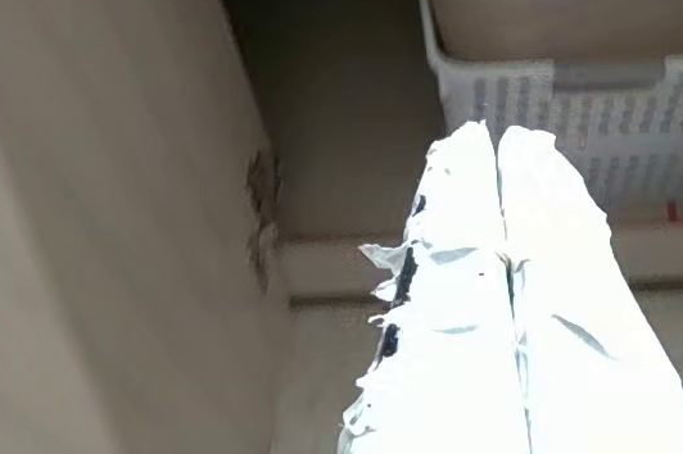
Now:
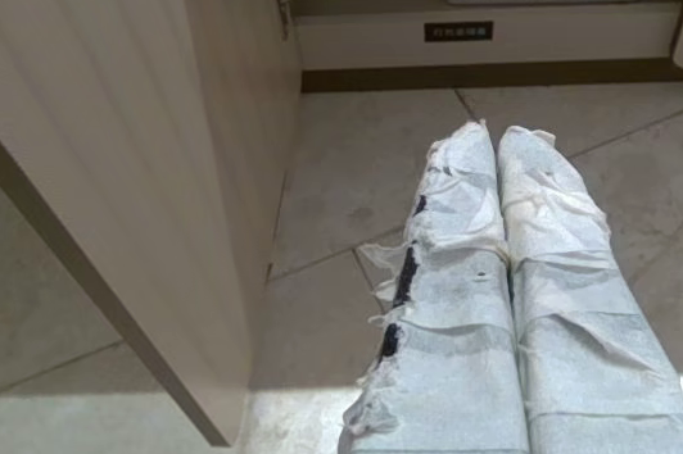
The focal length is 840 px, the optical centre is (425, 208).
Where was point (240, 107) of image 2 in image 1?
[200, 442]
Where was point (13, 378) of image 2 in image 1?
out of view
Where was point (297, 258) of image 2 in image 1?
out of view
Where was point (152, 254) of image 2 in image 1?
out of view
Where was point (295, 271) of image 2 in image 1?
out of view
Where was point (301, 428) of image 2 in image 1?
out of view
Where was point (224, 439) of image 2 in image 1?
out of view
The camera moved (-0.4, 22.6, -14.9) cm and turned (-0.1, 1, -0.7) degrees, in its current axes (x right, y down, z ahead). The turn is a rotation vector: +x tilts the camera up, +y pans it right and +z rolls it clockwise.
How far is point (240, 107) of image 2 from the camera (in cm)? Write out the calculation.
Same point in image 1: (200, 442)
Lens distortion: small
Corrected for the turn = (200, 442) rotated by (0.1, -1, 0.7) degrees = (181, 439)
Parallax in y = 439 - 107 = 332 px
Pixels from centre = 439 - 208 = 231 px
Depth = (focal length * move down - pixels from centre * move ahead) / parallax = (840 * 22.6 - 231 * (-14.9)) / 332 = (18984 - (-3441.9)) / 332 = 22425.9 / 332 = 67.5 cm
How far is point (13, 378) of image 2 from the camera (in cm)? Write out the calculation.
Same point in image 1: out of view, so can't triangulate
Depth by eye: about 77.9 cm
